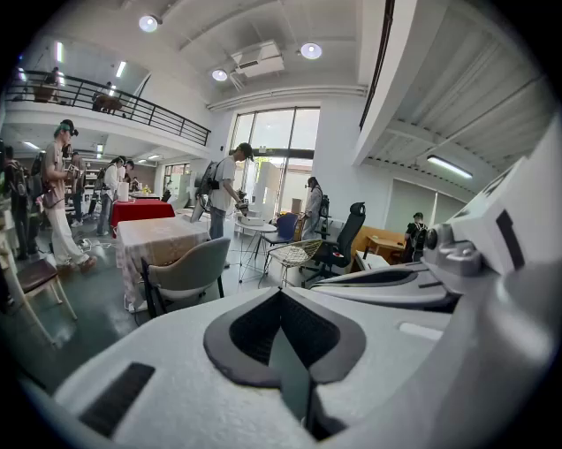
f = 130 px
Prompt: Give the depth of the chair located at (188, 273) relative to the camera. Tell me briefly.
Response: Roughly 0.51 meters.

Prompt: Quick sanity check: the spot at pixel (193, 302) more than 0.5 meters out from the camera?
Response: Yes

Prompt: For this image, determine the depth of the spot at pixel (170, 186). Tell me briefly.
Response: Looks like 4.53 meters.

Prompt: How far is the spot at pixel (165, 194) from where the picture was taken? Answer in a sentence.
Response: It's 4.26 meters away.

Prompt: So how far away from us is the spot at pixel (390, 261) in this picture? Tell me briefly.
Response: Estimated at 2.87 meters.

Prompt: From where this photo was taken, how far away is the spot at pixel (359, 178)? Tell me briefly.
Response: Approximately 3.48 meters.

